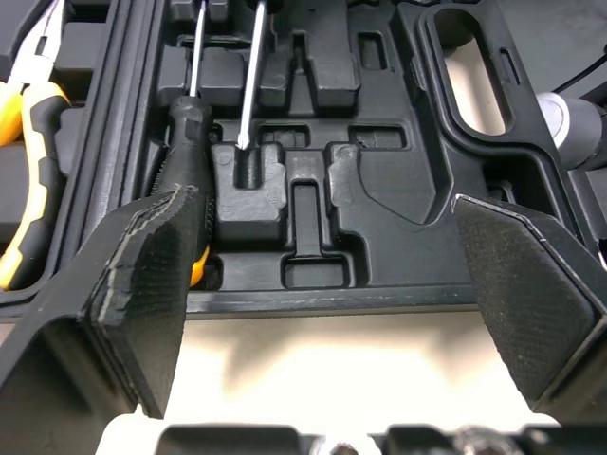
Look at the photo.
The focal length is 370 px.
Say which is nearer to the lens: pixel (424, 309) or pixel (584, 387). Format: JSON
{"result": "pixel (584, 387)"}
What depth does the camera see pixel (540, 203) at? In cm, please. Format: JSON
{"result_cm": 16.8}
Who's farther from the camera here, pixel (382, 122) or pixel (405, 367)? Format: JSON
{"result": "pixel (382, 122)"}
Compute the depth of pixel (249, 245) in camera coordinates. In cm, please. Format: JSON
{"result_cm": 15.0}
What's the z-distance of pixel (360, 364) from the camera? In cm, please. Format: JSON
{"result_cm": 14.1}
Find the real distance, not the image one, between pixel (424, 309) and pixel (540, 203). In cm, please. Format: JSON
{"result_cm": 8.4}
